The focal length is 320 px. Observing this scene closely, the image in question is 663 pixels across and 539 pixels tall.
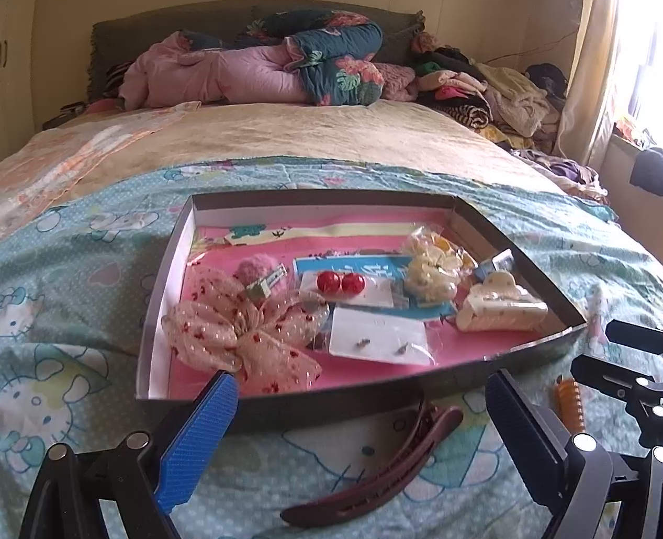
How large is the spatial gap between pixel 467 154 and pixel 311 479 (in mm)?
803

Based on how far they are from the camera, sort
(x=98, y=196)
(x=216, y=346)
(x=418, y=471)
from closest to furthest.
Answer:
(x=418, y=471) → (x=216, y=346) → (x=98, y=196)

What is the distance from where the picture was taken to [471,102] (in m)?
1.415

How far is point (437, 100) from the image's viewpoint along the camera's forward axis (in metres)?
1.499

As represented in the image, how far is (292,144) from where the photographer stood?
1.888ft

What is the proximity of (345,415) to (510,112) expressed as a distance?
1.843m

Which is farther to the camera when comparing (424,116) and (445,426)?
(424,116)

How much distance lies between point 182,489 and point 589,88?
7.112 ft

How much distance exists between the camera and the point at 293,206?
0.326 m

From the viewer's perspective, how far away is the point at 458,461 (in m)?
0.146

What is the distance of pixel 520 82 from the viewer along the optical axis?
56.94 inches

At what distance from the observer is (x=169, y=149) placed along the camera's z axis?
535mm

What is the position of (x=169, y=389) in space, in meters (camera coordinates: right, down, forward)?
(-0.097, 0.068, 0.164)

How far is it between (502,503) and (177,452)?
0.166m

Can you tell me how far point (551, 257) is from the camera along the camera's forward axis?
1.008ft

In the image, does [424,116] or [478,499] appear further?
[424,116]

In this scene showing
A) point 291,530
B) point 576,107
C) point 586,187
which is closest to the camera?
point 291,530

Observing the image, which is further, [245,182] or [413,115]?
[413,115]

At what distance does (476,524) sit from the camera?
11.5 cm

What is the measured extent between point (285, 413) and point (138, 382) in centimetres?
7.3

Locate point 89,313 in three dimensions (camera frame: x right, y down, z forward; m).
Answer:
(-0.197, 0.031, 0.205)

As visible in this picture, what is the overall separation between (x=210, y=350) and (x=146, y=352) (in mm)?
36

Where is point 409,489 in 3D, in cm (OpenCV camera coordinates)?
(3.8, 11.3, 13.4)
